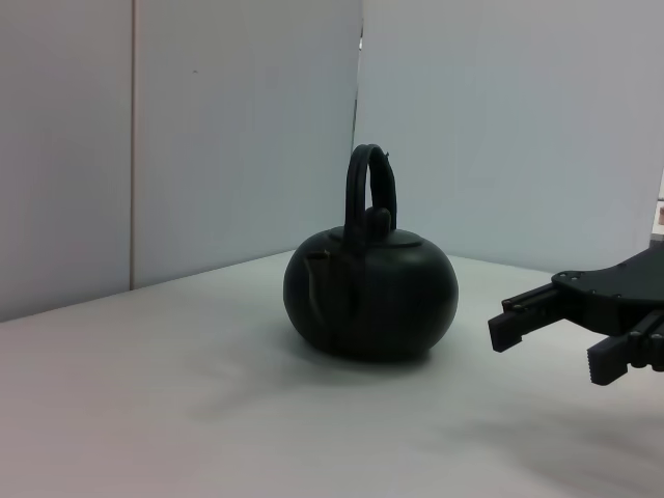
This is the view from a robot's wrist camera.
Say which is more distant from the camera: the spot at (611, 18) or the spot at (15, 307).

the spot at (611, 18)

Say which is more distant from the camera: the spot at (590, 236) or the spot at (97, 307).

the spot at (590, 236)

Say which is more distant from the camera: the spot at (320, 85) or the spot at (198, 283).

the spot at (320, 85)

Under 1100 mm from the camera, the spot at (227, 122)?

yes

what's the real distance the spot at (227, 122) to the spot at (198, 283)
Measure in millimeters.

approx. 173 mm

